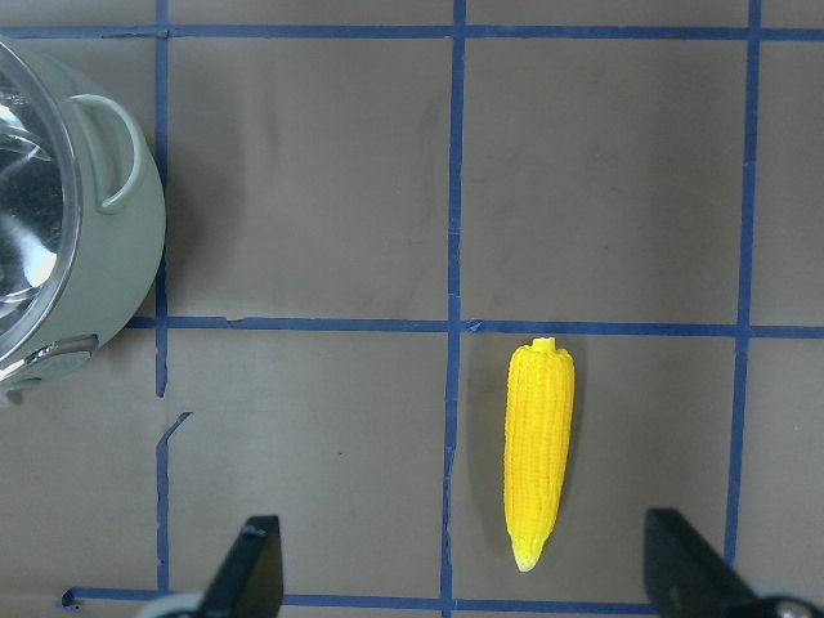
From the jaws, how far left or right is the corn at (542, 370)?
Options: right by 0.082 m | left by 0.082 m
right by 0.082 m
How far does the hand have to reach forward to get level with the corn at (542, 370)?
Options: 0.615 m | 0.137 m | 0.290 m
0.290 m
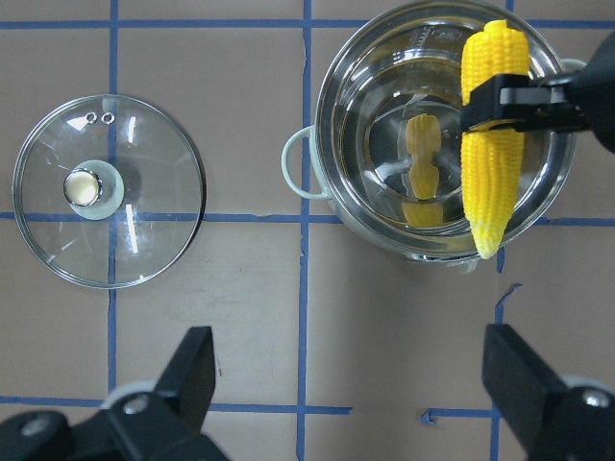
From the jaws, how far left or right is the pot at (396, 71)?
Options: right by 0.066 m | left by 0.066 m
right by 0.066 m
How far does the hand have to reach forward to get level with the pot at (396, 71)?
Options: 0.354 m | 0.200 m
0.354 m
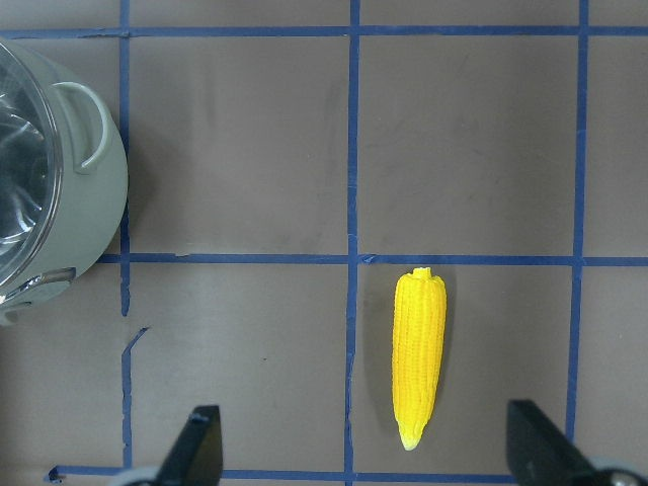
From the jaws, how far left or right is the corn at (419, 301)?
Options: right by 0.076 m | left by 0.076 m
right by 0.076 m
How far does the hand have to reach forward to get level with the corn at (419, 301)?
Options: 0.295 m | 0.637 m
0.295 m
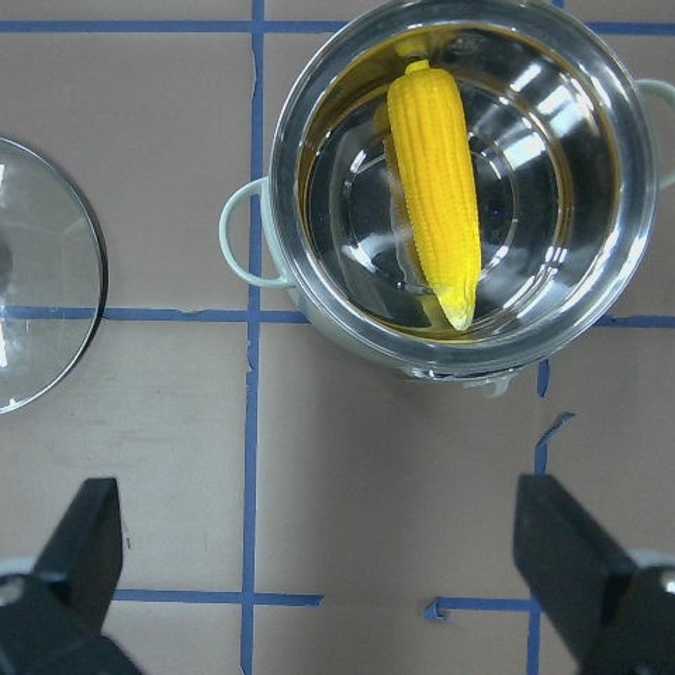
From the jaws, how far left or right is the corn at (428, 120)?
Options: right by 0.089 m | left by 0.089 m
right by 0.089 m
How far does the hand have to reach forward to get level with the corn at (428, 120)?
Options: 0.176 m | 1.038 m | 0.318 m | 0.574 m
0.318 m
